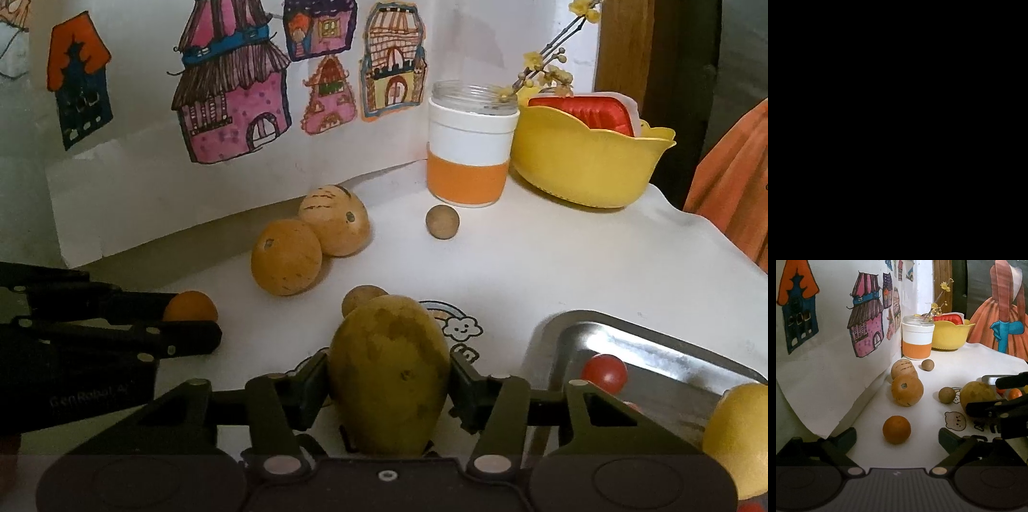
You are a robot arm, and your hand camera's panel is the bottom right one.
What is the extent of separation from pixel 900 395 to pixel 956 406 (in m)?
0.093

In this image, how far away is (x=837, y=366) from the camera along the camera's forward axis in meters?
0.134

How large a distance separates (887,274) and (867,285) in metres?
0.070

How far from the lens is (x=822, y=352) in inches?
4.49

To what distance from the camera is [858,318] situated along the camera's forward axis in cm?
15.2

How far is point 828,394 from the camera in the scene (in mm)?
119

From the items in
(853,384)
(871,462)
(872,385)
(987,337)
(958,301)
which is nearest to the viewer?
(871,462)

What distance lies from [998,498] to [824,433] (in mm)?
121

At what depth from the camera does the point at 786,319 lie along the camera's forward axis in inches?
2.78

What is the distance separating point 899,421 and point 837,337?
0.111 metres

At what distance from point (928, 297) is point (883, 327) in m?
0.438

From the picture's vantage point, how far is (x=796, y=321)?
80 mm

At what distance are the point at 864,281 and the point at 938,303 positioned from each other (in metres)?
0.476

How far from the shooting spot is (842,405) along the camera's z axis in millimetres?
132

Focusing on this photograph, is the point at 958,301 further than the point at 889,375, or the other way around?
the point at 958,301

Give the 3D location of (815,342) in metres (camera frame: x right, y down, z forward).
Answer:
(-0.075, -0.040, 0.105)

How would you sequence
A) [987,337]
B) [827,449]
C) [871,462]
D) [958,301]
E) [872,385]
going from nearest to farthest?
[827,449], [871,462], [872,385], [958,301], [987,337]

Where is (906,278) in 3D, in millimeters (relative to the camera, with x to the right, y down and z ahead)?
(14, -303, 323)

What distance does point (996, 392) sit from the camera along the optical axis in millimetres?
247

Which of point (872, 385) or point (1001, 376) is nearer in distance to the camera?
point (872, 385)

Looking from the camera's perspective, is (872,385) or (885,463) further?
(872,385)

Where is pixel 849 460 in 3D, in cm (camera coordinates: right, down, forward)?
(-2.9, 4.0, 6.7)

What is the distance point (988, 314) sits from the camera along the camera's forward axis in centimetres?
64.6
